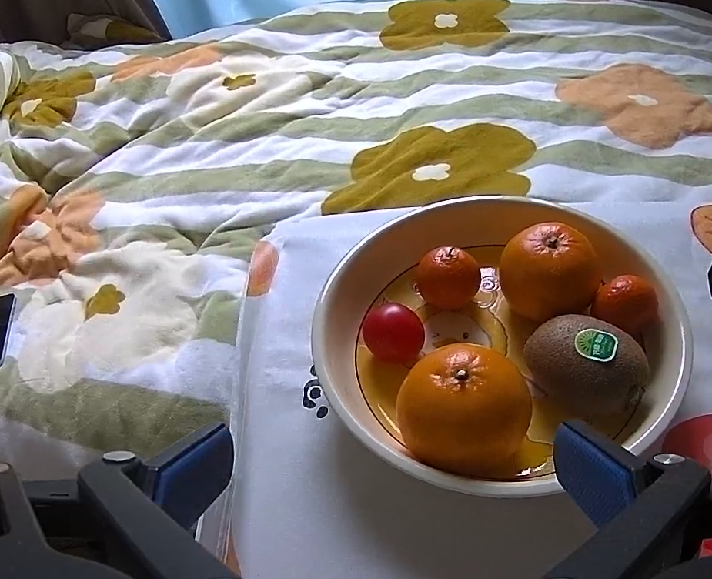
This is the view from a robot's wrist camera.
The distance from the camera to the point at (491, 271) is 344mm.
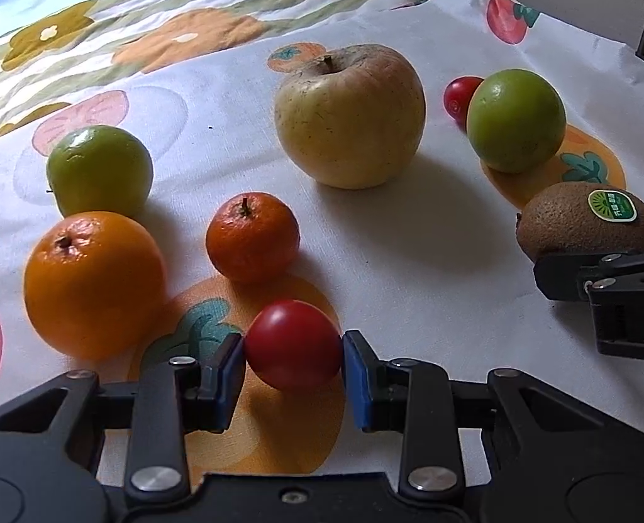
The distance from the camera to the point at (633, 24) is 572mm.
